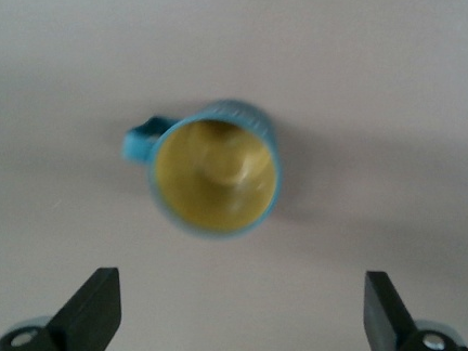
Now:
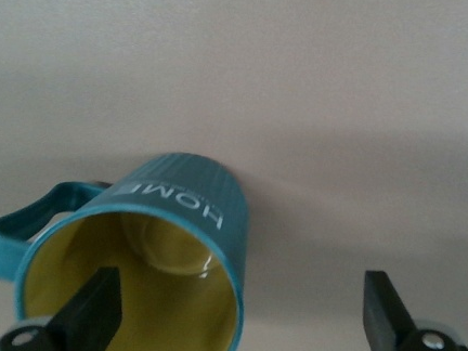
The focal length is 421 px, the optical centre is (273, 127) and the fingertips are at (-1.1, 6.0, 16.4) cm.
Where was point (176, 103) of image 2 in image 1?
[227, 65]
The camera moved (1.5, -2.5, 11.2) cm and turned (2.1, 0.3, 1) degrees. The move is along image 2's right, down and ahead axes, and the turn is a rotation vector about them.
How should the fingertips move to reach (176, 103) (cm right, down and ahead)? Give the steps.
Same point in image 1: (227, 65)
Lens distortion: small
Without the rotation = (227, 65) rotated by (-2.1, -0.3, -1) degrees = (224, 81)
Shift in x = 224 − 176 = 48 px
Pixels from centre = 224 − 273 = -49 px
Depth = (focal length × move right − pixels from centre × move ahead) ÷ shift = (421 × 1.5 − (-49) × 11.2) ÷ 48 = (631.5 − (-548.8)) ÷ 48 = 1180.3 ÷ 48 = 24.6 cm
Right of the camera = (x − centre x) × depth ÷ focal length = (176 − 273) × 24.6 ÷ 421 = -5.7 cm
Down from the camera = (y − centre y) × depth ÷ focal length = (103 − 127) × 24.6 ÷ 421 = -1.4 cm
From the fingertips = (right, down, depth) − fingertips = (-5.7, -1.4, 24.6) − (-1.1, 6.0, 16.4) = (-4.6, -7.4, 8.2) cm
Is that point where the fingertips would close? no
